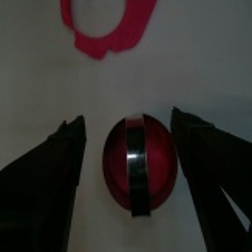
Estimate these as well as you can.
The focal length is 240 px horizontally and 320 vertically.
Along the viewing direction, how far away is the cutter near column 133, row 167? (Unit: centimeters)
~13.9 cm

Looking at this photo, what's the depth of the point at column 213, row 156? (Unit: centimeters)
~9.7 cm

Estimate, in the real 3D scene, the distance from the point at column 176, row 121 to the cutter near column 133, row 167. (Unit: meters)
~0.031 m

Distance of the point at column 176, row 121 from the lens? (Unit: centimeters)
~13.7 cm

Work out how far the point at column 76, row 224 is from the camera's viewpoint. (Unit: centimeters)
~21.0 cm

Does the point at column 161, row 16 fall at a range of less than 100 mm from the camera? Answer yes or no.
no

